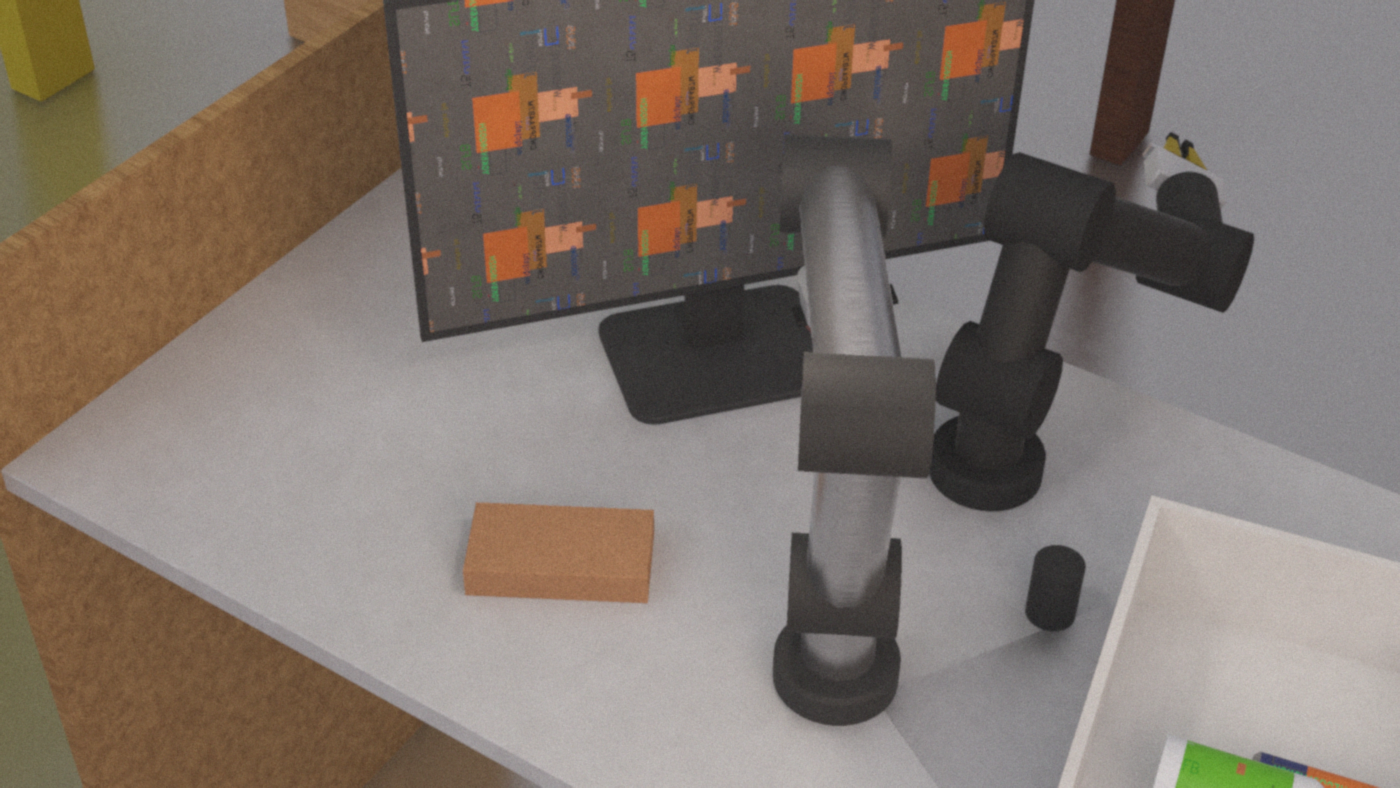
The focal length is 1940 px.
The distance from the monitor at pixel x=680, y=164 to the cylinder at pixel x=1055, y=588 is 0.52m.
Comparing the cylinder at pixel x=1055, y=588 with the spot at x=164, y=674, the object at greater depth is the spot at x=164, y=674.
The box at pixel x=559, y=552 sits 1.72m from the camera.
